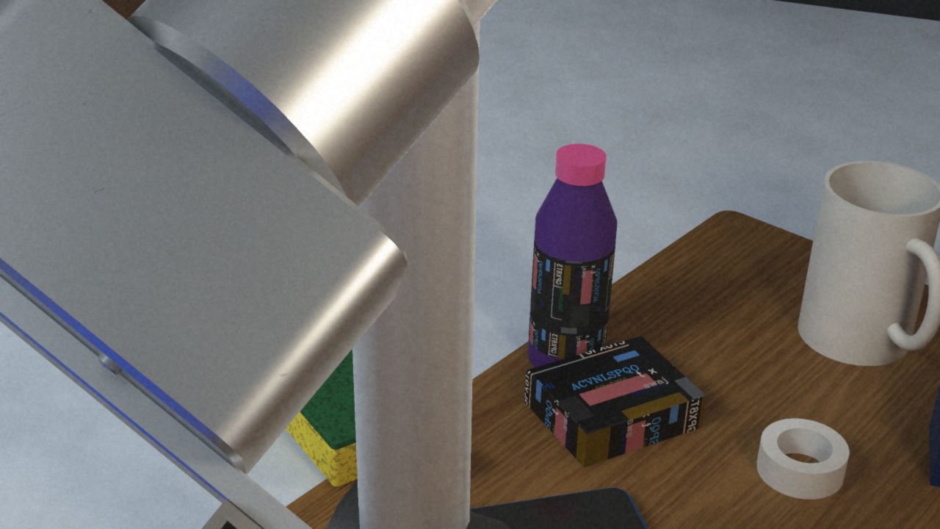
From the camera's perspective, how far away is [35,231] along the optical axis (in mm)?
249

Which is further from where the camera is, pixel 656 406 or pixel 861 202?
pixel 861 202

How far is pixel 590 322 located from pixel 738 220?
252 millimetres

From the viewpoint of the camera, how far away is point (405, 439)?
0.526 meters

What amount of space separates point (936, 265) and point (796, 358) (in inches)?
4.59

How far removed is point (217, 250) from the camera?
0.831 ft

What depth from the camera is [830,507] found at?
2.542ft

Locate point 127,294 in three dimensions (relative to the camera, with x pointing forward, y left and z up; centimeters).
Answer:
(24.9, 6.3, -0.5)

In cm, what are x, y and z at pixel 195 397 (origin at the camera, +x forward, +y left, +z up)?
(24.6, 5.0, -2.4)

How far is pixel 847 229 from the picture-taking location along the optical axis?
852 mm

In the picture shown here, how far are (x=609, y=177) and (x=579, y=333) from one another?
0.933 feet

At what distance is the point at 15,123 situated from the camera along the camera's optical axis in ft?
0.832

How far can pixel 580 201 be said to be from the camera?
81.6 cm

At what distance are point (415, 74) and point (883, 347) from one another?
682mm

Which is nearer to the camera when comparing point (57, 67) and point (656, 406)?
point (57, 67)

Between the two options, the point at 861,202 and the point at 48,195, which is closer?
the point at 48,195

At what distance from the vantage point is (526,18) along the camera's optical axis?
4.611 feet
